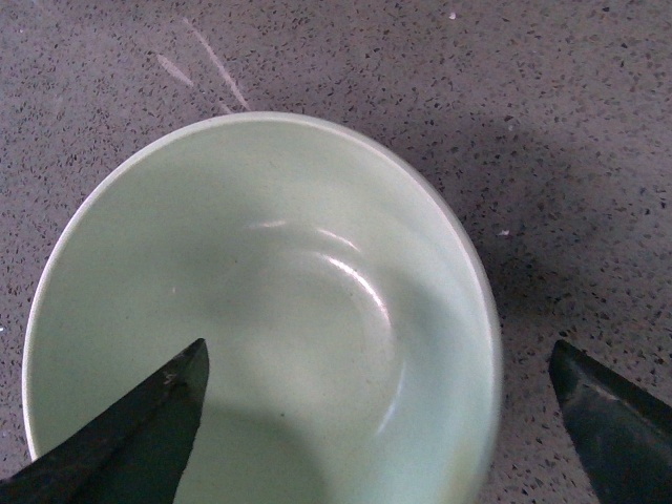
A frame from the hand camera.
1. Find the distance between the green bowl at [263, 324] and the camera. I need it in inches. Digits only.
6.5
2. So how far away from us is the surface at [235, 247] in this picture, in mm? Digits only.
160
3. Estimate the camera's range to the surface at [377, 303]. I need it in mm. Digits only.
156
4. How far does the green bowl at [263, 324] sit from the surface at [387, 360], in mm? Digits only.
51
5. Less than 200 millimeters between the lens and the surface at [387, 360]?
Yes.
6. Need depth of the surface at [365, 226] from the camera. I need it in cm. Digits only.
14.2
